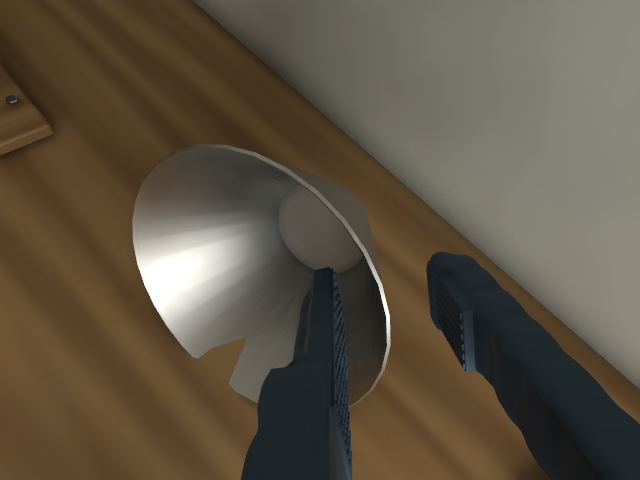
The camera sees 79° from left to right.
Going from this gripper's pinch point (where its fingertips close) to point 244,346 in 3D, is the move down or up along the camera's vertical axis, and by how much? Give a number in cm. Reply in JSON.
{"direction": "down", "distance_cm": 4.7}

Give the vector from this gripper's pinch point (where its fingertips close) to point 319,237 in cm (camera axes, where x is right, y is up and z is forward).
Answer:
(-1.1, 3.1, 9.2)

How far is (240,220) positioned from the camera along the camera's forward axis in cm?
28.2

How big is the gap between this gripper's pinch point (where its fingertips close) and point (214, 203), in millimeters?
112

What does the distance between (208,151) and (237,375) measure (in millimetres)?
156

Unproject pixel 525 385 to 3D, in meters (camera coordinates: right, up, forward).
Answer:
(0.061, -0.043, 0.115)

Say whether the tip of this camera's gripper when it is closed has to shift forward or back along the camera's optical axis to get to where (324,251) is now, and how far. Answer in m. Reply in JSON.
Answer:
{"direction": "forward", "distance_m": 0.096}

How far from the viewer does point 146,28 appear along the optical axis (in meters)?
0.428

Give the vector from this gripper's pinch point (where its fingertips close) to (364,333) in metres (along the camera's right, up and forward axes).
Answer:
(0.016, -0.026, 0.027)

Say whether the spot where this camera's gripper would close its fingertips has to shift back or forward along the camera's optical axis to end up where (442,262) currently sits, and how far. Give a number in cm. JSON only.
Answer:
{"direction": "back", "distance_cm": 2.7}

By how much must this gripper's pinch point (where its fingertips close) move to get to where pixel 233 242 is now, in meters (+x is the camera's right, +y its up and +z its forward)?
(-0.075, 0.027, 0.085)

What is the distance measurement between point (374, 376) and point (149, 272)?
159mm

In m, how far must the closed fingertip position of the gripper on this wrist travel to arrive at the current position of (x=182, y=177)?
0.111

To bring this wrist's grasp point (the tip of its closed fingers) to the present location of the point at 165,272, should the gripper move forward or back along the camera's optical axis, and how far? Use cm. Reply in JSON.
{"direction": "forward", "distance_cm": 5.9}

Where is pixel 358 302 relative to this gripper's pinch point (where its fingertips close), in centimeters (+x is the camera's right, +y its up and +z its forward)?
(1.5, -1.2, 5.5)

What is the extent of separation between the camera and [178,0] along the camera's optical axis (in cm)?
46.3

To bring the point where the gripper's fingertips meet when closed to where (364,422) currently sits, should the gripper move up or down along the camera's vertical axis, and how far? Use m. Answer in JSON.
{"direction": "down", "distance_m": 0.095}

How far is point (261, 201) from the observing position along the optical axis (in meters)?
0.282

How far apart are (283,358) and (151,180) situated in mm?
144

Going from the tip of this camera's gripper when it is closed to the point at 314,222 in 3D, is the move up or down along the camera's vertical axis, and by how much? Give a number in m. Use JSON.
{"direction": "up", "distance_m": 0.042}
